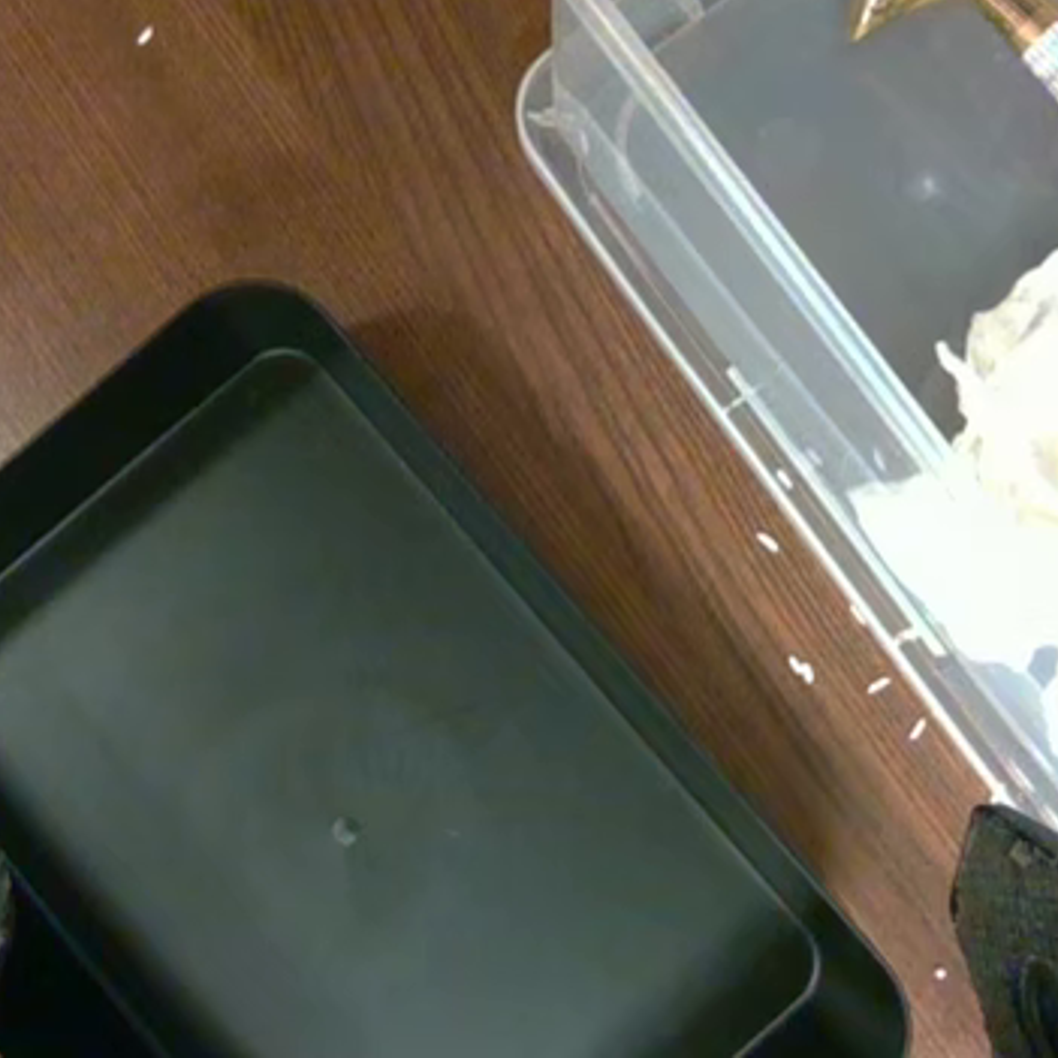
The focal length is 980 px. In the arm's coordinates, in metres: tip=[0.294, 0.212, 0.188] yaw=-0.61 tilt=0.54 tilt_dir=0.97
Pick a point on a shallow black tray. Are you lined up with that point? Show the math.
Shallow black tray: pixel (305, 724)
Spot straight below the gripper: (491, 686)
Offset right in the picture ~ -0.056 m
Offset up in the picture ~ -0.012 m
Picture right, in the arm's axes = (cos(yaw), sin(yaw)) = (cos(-0.61), sin(-0.61)) = (0.820, -0.573)
Picture up, in the arm's axes = (-sin(yaw), cos(yaw)) = (0.573, 0.820)
Move = offset right * picture right + offset up * picture up = -0.056 * (0.820, -0.573) + (-0.012) * (0.573, 0.820) = (-0.053, 0.022) m
Goal = tip + move = (0.294, 0.212) + (-0.053, 0.022) = (0.241, 0.234) m
Length of the move = sqrt((-0.053)**2 + 0.022**2) = 0.057 m
Lined up (within 0.02 m)? 0.057 >= 0.02, so no
